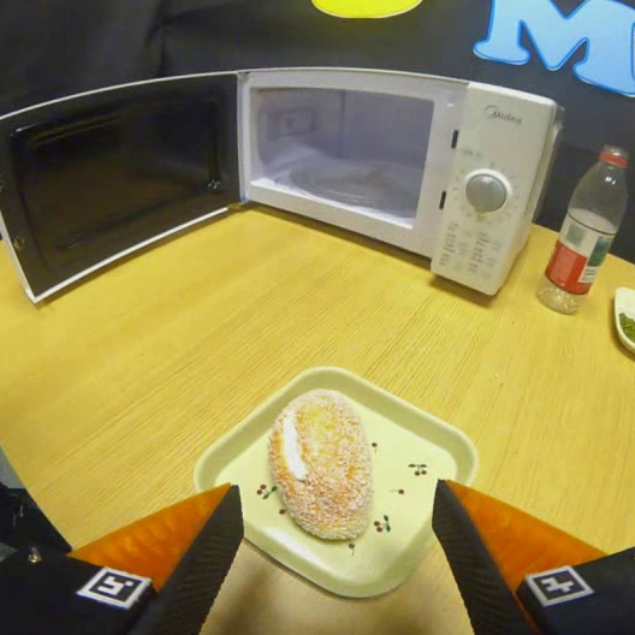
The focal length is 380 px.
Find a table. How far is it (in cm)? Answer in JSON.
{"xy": [144, 372], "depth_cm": 28.7}
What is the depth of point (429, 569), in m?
0.183
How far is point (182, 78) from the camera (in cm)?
32.1
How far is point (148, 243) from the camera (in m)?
0.421
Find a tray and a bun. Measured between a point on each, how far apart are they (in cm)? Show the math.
Tray: pixel (426, 457), depth ≈ 24.8 cm
Bun: pixel (321, 464), depth ≈ 19.5 cm
Difference in the image plane ≈ 7.1 cm
Depth difference = 24.8 - 19.5 = 5.3 cm
Distance = √(difference in the image plane² + depth difference²) = √(7.1² + 5.3²) = 8.9 cm
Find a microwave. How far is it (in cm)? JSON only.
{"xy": [491, 149], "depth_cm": 28.6}
